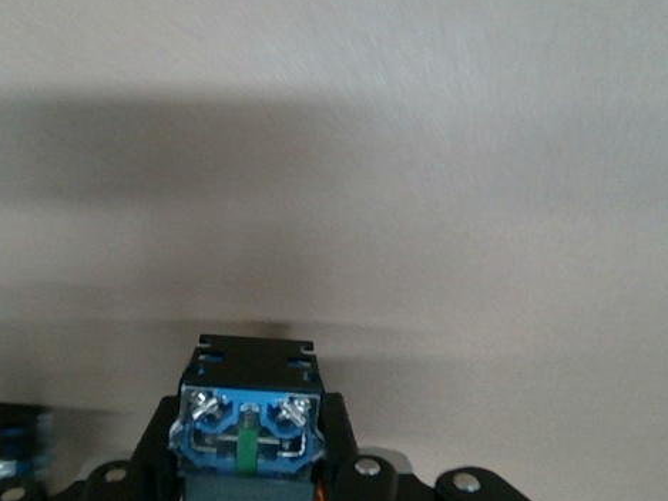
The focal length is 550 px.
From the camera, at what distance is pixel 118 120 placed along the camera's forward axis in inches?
5.90

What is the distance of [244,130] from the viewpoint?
155mm

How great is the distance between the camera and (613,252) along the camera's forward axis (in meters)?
0.178

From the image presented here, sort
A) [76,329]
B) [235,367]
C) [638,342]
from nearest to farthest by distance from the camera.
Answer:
[235,367]
[76,329]
[638,342]

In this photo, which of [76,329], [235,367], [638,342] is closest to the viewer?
[235,367]

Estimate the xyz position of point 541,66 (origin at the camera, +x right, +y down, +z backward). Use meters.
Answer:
(0.059, -0.053, -0.160)

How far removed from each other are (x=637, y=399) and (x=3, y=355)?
0.205 m

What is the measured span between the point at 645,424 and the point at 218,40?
7.29 inches

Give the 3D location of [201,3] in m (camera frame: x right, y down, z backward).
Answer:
(-0.036, -0.068, -0.144)

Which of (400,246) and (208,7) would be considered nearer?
(208,7)

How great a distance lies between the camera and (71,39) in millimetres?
143

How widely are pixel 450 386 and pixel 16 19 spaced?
169 millimetres

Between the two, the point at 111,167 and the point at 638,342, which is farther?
the point at 638,342

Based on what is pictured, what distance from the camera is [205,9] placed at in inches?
5.71

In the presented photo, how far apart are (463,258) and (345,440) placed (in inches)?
2.70

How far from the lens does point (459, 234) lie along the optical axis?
170mm

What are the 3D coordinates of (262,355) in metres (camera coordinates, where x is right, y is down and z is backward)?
(-0.019, 0.028, -0.149)

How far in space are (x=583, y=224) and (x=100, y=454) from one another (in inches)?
6.69

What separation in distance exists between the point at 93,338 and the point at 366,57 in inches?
4.61

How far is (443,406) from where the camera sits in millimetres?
185

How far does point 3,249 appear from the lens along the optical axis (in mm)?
155

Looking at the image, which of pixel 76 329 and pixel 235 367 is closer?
pixel 235 367

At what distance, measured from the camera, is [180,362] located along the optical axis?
171 millimetres
